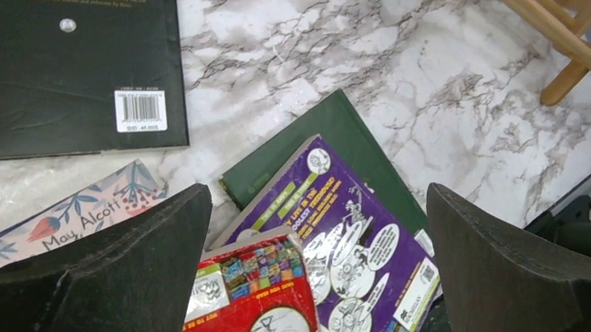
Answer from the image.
### Suppose the red cartoon-cover book at x=251, y=317 stays put and the gripper edges left from the camera's view. Does the gap between them shrink?
yes

### In a swap of the purple cartoon-cover book at x=371, y=270 and the red cartoon-cover book at x=251, y=317, is the red cartoon-cover book at x=251, y=317's trip across the image toward the left or right?
right

### Reading this photo right to left, which comes first, the black book at x=66, y=73 or the purple cartoon-cover book at x=371, y=270?
the purple cartoon-cover book

### With the camera's leftward direction counted as positive, is the sideways correction the gripper needs to line up with the black book at x=66, y=73 positive or negative?
positive

